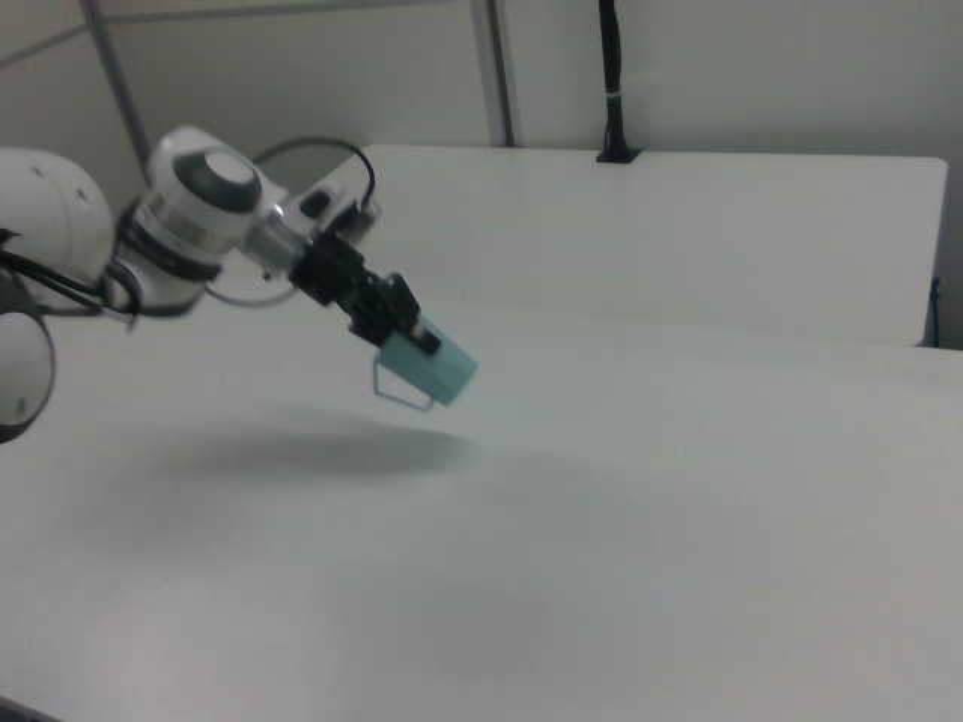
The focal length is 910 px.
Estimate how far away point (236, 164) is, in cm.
92.4
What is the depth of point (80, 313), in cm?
80.8
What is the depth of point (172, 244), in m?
0.886
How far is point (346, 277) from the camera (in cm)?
99.8
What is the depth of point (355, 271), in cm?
99.6
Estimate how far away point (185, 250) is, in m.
0.891
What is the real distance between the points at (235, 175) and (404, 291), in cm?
21.4
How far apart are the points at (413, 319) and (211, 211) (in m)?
0.256
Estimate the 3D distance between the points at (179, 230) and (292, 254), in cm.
13.4
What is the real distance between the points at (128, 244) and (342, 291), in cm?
23.1
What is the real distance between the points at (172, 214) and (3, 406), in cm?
38.2
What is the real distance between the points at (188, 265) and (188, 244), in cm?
2.4
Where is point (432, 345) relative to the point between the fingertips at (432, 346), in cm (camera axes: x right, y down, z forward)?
0.1, -0.2, -1.0
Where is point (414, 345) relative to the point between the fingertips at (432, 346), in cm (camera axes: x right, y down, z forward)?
-2.0, -0.2, -0.5
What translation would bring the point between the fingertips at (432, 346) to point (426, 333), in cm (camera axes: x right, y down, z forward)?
-0.6, -1.5, -1.6
